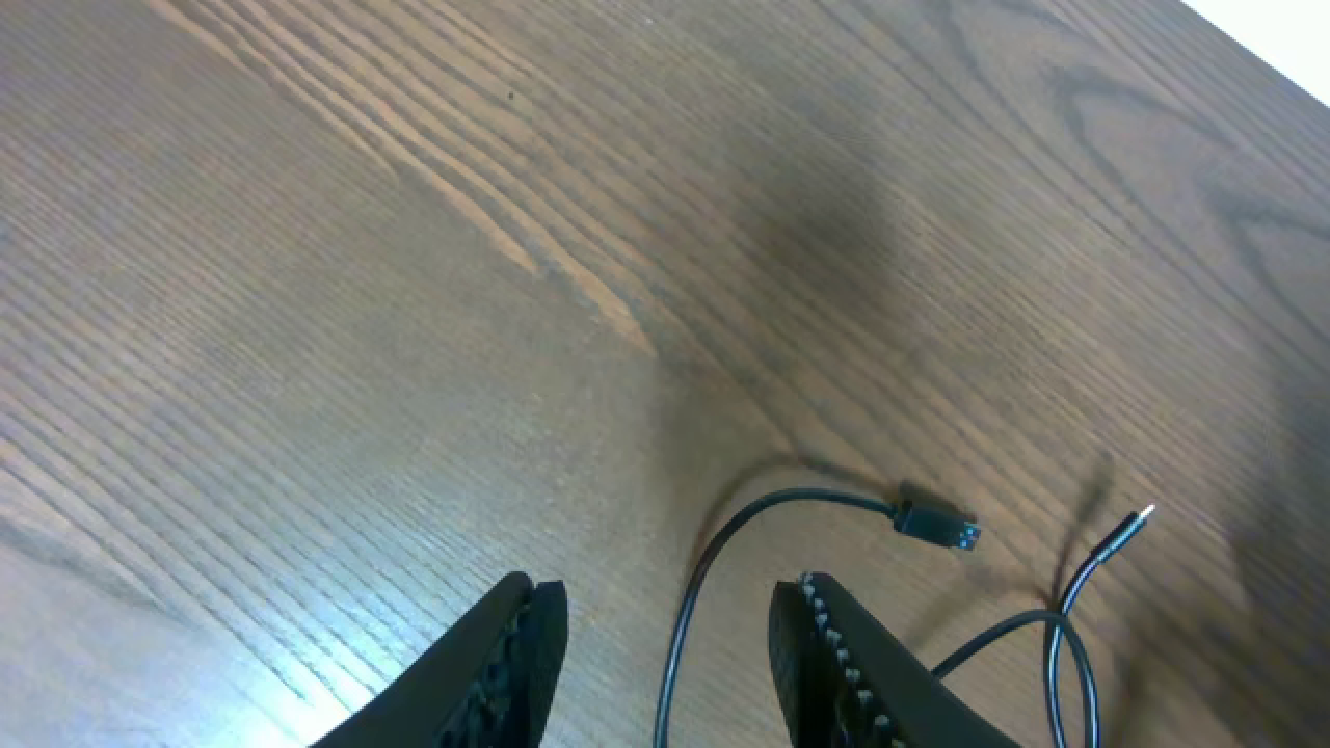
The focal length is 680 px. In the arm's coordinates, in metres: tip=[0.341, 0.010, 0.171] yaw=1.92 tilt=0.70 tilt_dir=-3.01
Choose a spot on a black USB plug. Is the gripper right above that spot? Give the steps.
Black USB plug: pixel (929, 520)
Spot straight below the gripper: (582, 558)
Error right in the picture ≈ 0.148 m
Error up in the picture ≈ 0.017 m
Picture right, in the arm's axes = (cos(yaw), sin(yaw)) = (cos(1.92), sin(1.92)) = (-0.342, 0.940)
Picture up, in the arm's axes = (-sin(yaw), cos(yaw)) = (-0.940, -0.342)
Move = error right × picture right + error up × picture up = 0.148 × (-0.342, 0.940) + 0.017 × (-0.940, -0.342) = (-0.067, 0.133) m
New position = tip + move = (0.341, 0.010) + (-0.067, 0.133) = (0.274, 0.143) m
Length of the move = √((-0.067)² + 0.133²) = 0.149 m
Lined up (within 0.02 m)? 0.149 ≥ 0.02, so no
